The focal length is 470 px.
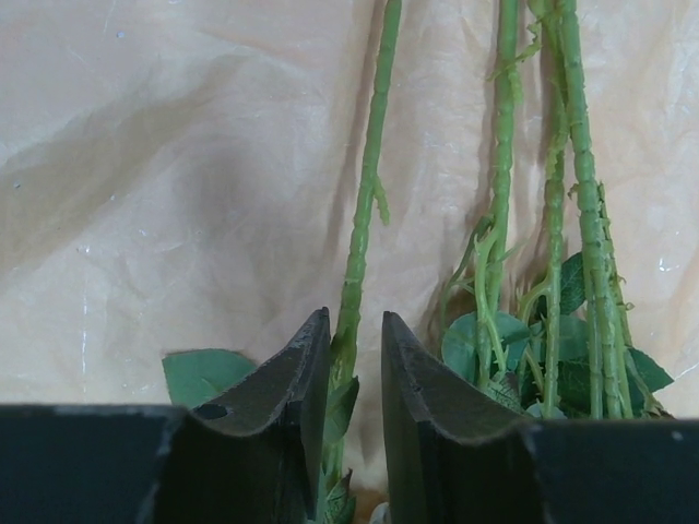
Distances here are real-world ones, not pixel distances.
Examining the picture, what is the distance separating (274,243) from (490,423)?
101mm

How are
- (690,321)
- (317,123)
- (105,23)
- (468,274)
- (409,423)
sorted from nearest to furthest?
(409,423), (105,23), (317,123), (468,274), (690,321)

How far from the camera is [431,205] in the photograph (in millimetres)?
162

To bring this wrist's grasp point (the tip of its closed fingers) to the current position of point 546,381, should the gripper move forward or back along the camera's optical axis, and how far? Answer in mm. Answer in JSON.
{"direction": "forward", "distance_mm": 28}

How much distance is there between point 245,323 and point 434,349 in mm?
70

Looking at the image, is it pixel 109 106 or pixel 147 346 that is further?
pixel 147 346

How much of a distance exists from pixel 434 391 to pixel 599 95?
133 mm

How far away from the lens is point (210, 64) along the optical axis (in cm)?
12.9

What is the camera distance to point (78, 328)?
0.149 m

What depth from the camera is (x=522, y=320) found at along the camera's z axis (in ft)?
0.570

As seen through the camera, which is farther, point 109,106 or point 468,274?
point 468,274

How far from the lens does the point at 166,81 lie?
0.416ft

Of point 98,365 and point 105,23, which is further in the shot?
point 98,365

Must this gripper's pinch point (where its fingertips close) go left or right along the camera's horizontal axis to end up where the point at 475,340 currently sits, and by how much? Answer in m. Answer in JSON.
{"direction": "right", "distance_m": 0.042}

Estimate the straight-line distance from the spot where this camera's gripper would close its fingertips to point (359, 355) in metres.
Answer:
0.030

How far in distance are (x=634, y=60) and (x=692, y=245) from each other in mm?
84

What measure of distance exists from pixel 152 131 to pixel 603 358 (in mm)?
156

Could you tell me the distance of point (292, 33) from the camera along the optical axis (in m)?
0.133

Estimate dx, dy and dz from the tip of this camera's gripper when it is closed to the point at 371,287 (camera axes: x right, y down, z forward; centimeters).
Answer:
(0.6, -1.0, 1.8)

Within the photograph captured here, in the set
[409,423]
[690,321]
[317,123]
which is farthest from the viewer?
[690,321]

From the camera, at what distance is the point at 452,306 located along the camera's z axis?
0.561ft

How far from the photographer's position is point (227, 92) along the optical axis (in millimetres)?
132

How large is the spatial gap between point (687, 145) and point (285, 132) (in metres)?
0.152

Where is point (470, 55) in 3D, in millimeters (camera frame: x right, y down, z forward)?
(38, -66, 149)

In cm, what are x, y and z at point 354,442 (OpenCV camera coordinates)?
(0.2, 7.2, 18.6)

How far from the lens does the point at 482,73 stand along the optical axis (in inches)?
5.95

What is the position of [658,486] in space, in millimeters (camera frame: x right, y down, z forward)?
(20, 15, 30)
